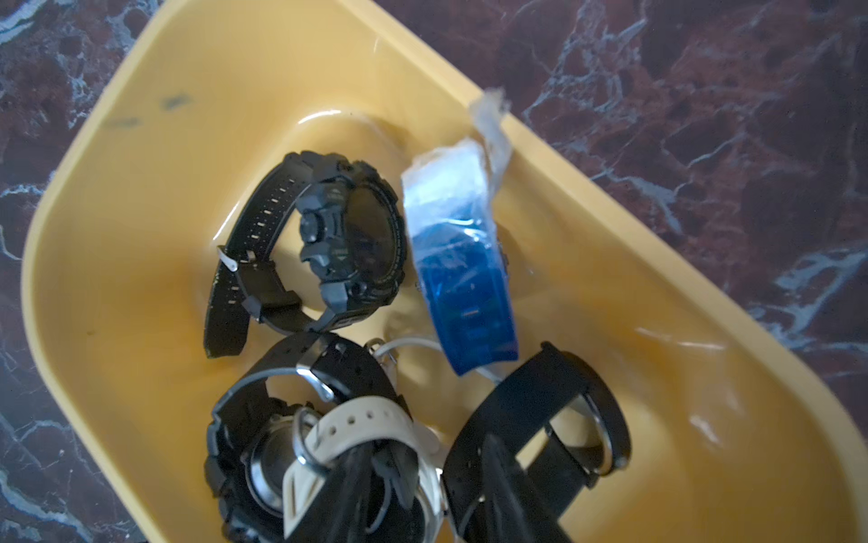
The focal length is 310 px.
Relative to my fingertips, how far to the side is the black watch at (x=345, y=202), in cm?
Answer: left by 2.8 centimetres
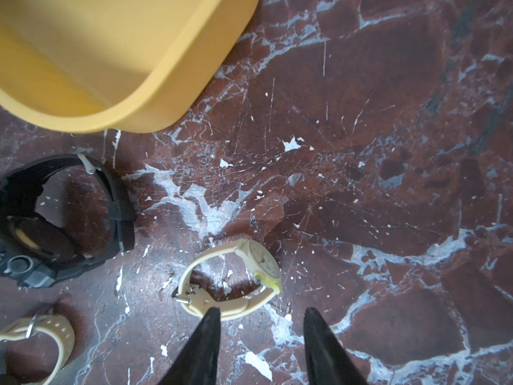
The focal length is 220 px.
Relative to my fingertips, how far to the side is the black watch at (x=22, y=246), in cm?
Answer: left by 13.2 centimetres
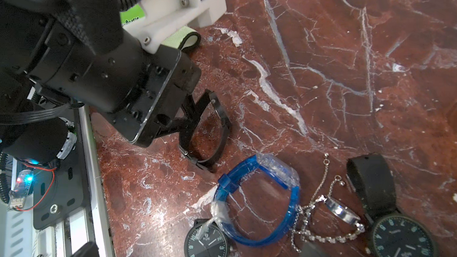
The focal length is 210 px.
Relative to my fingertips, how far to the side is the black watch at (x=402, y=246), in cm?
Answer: right by 14.9 centimetres
